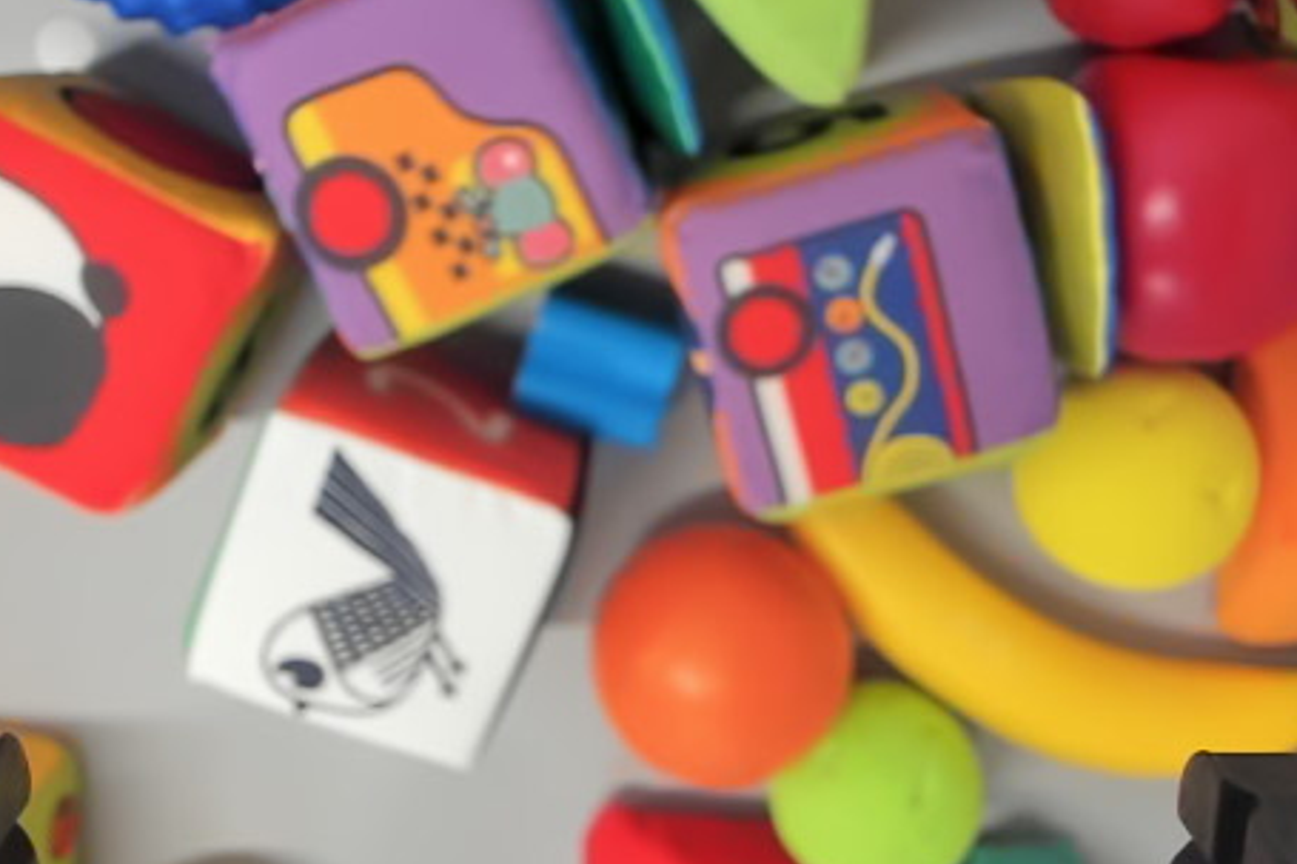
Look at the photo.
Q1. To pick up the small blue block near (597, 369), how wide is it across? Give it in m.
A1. 0.041 m

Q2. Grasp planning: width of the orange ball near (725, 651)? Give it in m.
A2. 0.070 m

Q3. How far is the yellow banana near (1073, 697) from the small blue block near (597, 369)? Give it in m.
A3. 0.163 m

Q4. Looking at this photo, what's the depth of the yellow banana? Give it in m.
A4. 0.407 m

